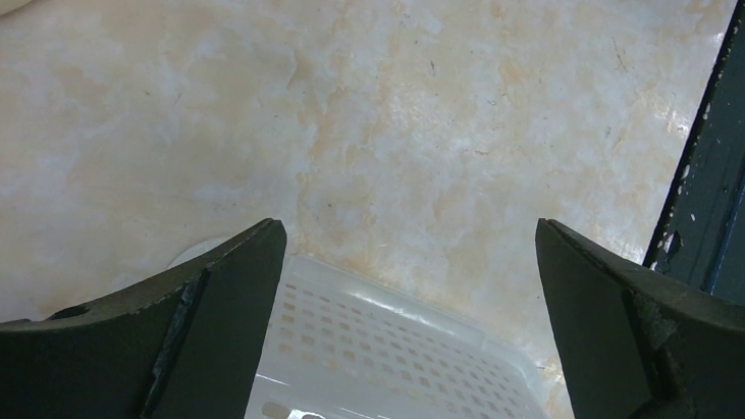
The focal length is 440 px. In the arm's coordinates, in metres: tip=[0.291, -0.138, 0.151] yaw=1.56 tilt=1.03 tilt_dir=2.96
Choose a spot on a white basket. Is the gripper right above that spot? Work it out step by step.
White basket: at (370, 357)
Where the gripper would land: (348, 233)
Offset right in the picture ≈ 0.003 m
Offset up in the picture ≈ -0.060 m
Picture right, in the arm's axes = (cos(yaw), sin(yaw)) = (cos(1.56), sin(1.56)) = (0.011, 1.000)
Picture up, in the arm's axes = (-sin(yaw), cos(yaw)) = (-1.000, 0.011)
Move = offset right × picture right + offset up × picture up = 0.003 × (0.011, 1.000) + (-0.060) × (-1.000, 0.011) = (0.060, 0.002) m
Target = tip + move = (0.291, -0.138) + (0.060, 0.002) = (0.351, -0.136) m
Distance to move = √(0.060² + 0.002²) = 0.060 m
Lined up (within 0.02 m)? 0.060 ≥ 0.02, so no
